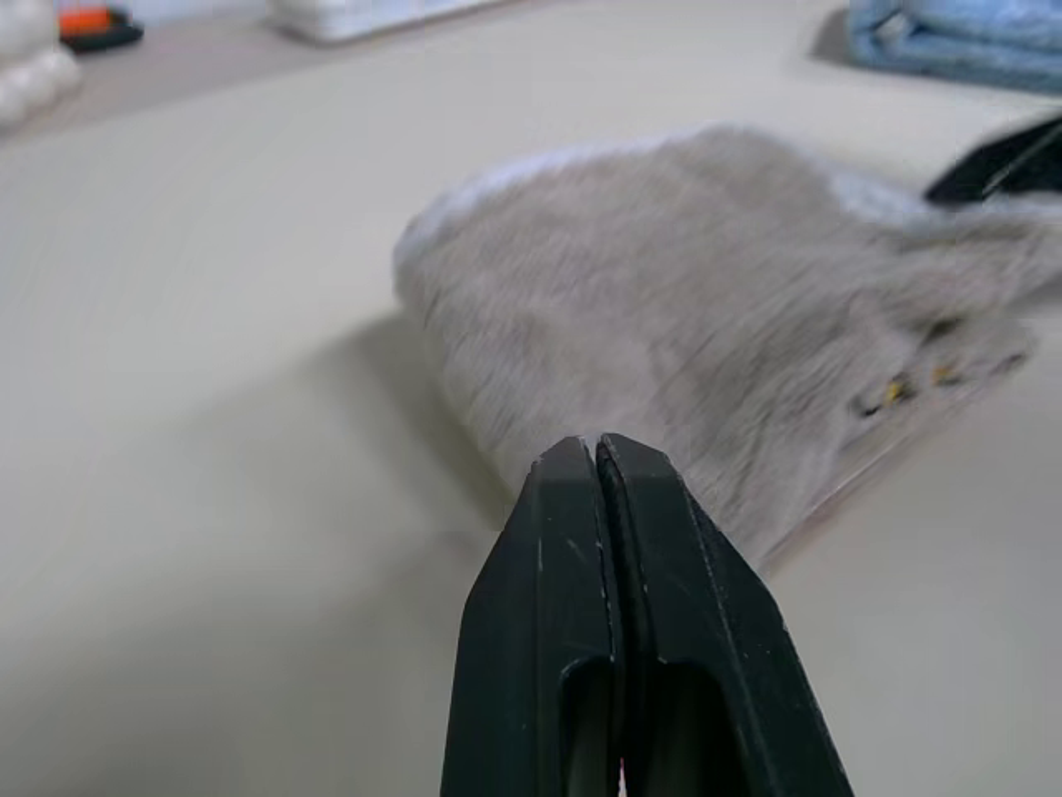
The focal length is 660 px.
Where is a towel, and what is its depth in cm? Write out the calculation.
Pixel: (727, 299)
Endpoints: (396, 263), (967, 398)
Size in pixels = √((967 − 396)² + (398 − 263)²) = 587 px
True size ≈ 14.6 cm
Distance from the camera = focal length × true size ÷ size in pixels = 660 × 14.6 ÷ 587 = 16.4 cm
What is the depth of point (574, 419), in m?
0.13
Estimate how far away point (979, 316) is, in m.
0.15
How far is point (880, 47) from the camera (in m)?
0.38
